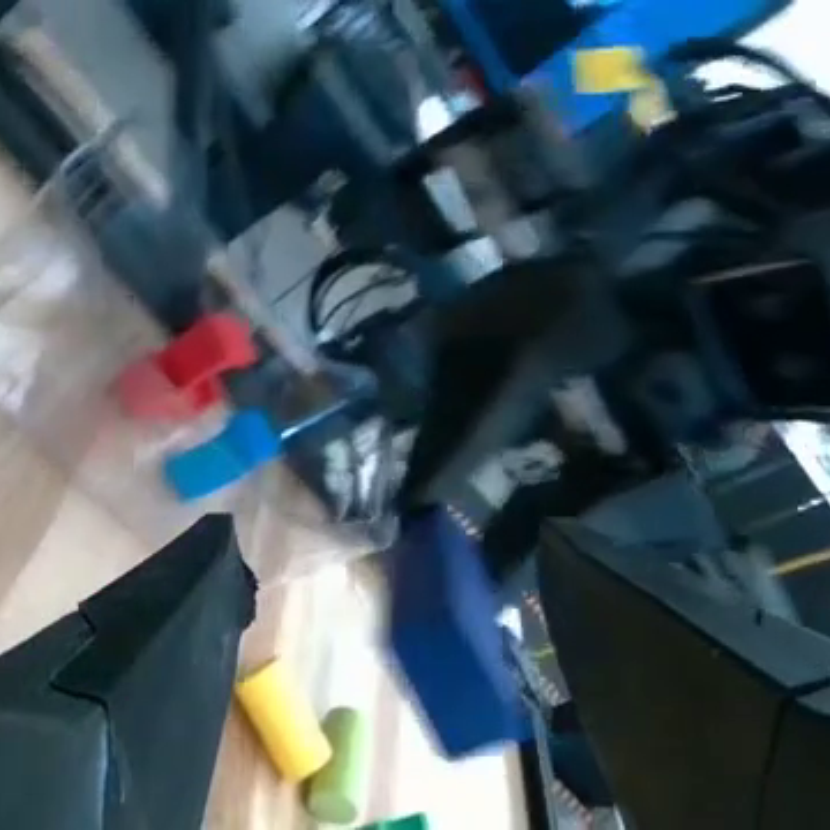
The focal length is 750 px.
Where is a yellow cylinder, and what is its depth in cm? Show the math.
Pixel: (275, 702)
Edge pixels: (256, 669), (313, 772)
Apparent size = √((313 - 256)² + (772 - 669)²) = 118 px
Actual size ≈ 6.2 cm
Distance = focal length · actual size / apparent size = 750 · 6.2 / 118 = 39.4 cm
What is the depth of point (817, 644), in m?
0.069
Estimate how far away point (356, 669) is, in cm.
53.1
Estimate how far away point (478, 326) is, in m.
0.213
